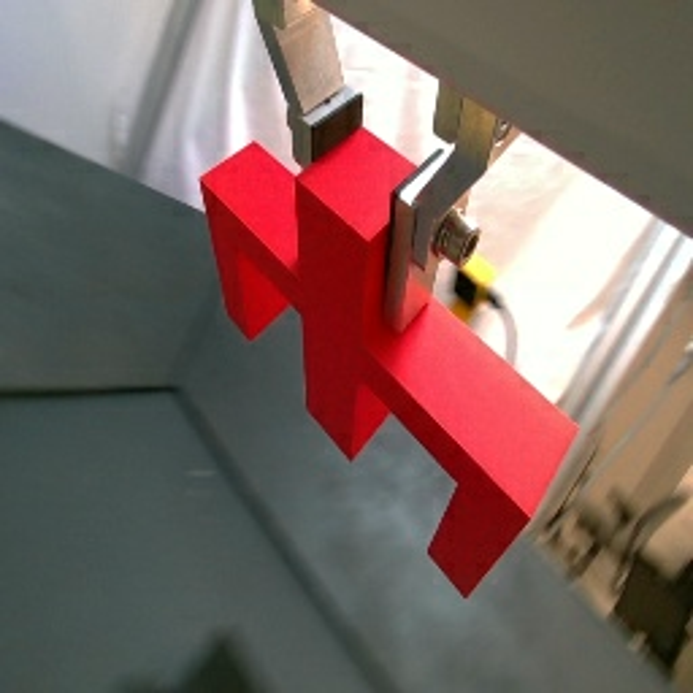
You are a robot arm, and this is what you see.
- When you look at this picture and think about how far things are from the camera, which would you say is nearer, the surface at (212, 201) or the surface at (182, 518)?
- The surface at (212, 201) is nearer the lens.
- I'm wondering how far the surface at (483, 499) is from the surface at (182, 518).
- I get 14.8 inches.
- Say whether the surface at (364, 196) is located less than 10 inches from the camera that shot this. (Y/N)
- Y
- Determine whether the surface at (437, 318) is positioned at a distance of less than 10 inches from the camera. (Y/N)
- Y
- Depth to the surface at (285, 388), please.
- The surface at (285, 388) sits about 22.4 inches away.
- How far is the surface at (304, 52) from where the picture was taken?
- 4.7 inches, roughly.
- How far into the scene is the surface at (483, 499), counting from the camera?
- Somewhere near 5.0 inches.
